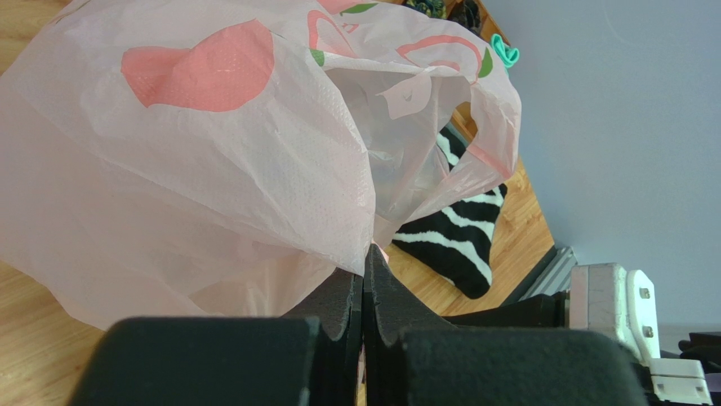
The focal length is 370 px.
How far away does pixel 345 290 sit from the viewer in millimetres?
97

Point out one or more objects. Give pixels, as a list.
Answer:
- film [194, 169]

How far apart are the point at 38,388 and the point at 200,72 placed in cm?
31.5

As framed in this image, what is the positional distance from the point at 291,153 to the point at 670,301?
3.103ft

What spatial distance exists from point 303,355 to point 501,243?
730 mm

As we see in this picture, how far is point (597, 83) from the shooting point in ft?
2.403

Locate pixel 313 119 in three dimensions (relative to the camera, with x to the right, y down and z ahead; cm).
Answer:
(-1.6, -2.7, 11.5)

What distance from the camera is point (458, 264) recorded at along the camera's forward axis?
1.826 ft

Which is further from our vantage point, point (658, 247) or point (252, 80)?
point (658, 247)

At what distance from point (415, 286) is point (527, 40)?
61.5cm

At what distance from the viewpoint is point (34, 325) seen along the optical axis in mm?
283

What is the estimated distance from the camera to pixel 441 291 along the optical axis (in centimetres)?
57.0

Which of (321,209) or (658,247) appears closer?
(321,209)

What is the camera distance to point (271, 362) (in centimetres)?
3.2

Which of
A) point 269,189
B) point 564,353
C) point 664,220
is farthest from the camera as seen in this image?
point 664,220

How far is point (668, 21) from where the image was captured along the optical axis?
25.12 inches

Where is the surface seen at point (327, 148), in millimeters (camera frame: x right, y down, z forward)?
(-12, -18, 115)

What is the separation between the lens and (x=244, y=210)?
109 millimetres
